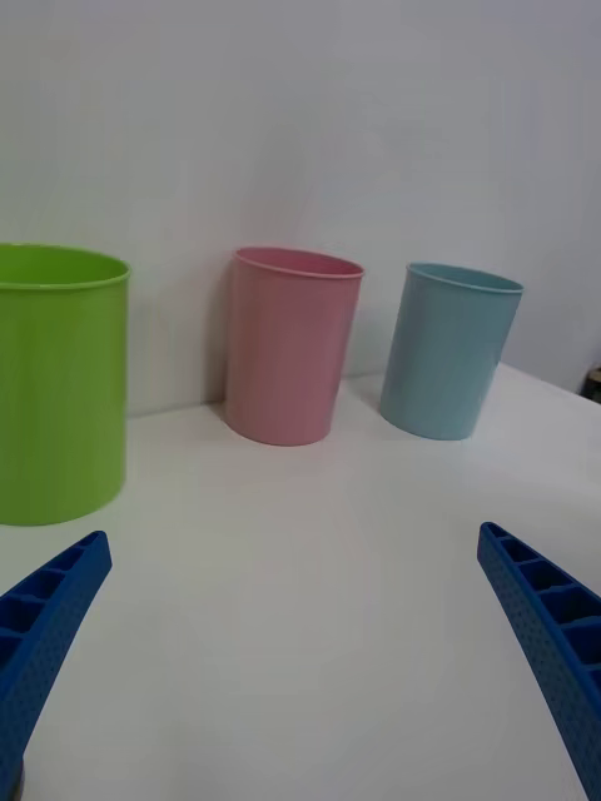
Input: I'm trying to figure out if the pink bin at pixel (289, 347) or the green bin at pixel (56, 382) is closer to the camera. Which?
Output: the green bin
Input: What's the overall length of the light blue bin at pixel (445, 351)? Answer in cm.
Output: 26.7cm
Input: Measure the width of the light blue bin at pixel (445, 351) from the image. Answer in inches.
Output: 5.7in
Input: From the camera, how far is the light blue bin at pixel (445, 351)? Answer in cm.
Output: 64.7cm
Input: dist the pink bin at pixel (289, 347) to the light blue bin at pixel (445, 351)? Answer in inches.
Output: 8.6in
